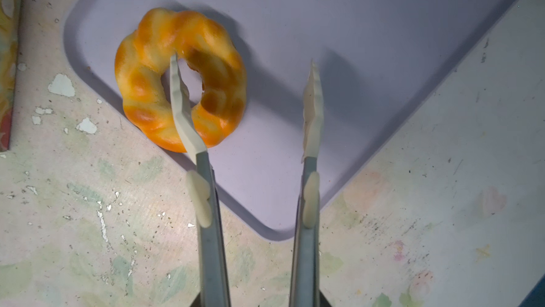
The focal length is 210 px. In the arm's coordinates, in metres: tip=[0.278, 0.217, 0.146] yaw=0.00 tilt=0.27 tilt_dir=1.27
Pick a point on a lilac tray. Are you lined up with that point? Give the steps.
Lilac tray: at (385, 40)
Going straight down, the gripper lands at: (243, 206)
Offset right in the image ≈ 0.137 m
Offset up in the image ≈ 0.152 m
Image right, in the arm's axes = (cos(yaw), sin(yaw)) = (cos(0.00), sin(0.00)) = (1.000, 0.000)
Image up, in the arm's axes = (-sin(yaw), cos(yaw)) = (0.000, 1.000)
Move = offset right × image right + offset up × image up = 0.137 × (1.000, 0.000) + 0.152 × (0.000, 1.000) = (0.137, 0.152) m
New position = tip + move = (0.278, 0.217) + (0.137, 0.152) = (0.415, 0.369) m
Distance to move = √(0.137² + 0.152²) = 0.205 m
Lined up (within 0.02 m)? 0.205 ≥ 0.02, so no
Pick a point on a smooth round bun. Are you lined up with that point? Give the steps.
Smooth round bun: at (185, 33)
Going straight down, the gripper lands at: (243, 206)
Offset right in the image ≈ -0.044 m
Offset up in the image ≈ 0.140 m
Image right, in the arm's axes = (cos(yaw), sin(yaw)) = (cos(0.00), sin(0.00)) = (1.000, 0.000)
Image up, in the arm's axes = (-sin(yaw), cos(yaw)) = (0.000, 1.000)
Move = offset right × image right + offset up × image up = -0.044 × (1.000, 0.000) + 0.140 × (0.000, 1.000) = (-0.044, 0.140) m
New position = tip + move = (0.278, 0.217) + (-0.044, 0.140) = (0.234, 0.357) m
Distance to move = √((-0.044)² + 0.140²) = 0.147 m
Lined up (within 0.02 m)? 0.147 ≥ 0.02, so no
